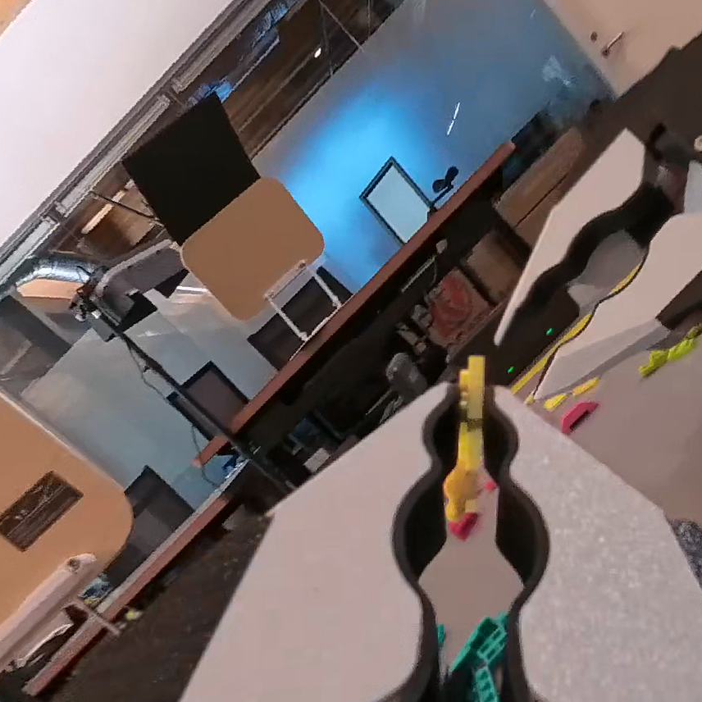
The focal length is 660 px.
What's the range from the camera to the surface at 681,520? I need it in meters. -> Roughly 0.235 m.
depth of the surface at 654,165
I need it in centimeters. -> That's 26.3 cm.
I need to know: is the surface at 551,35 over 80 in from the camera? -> yes
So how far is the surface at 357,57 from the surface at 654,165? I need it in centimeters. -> Looks like 407.9 cm.
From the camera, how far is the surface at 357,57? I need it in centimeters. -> It's 405.5 cm away.
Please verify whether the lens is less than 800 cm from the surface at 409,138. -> yes
